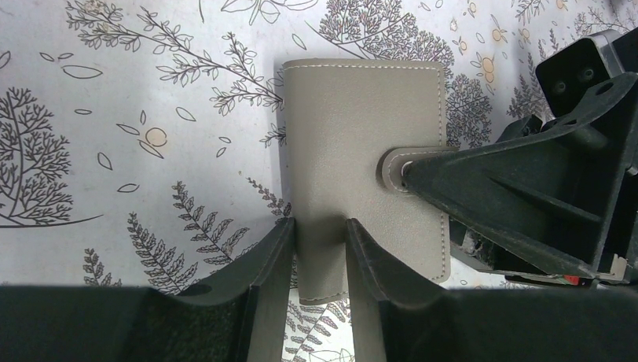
Point <70, 322> is at a depth of 31 millimetres.
The estimated distance from point <61, 157> to point <272, 282> is 87 millimetres.
The distance between the lens and point <463, 326> is 35 millimetres.
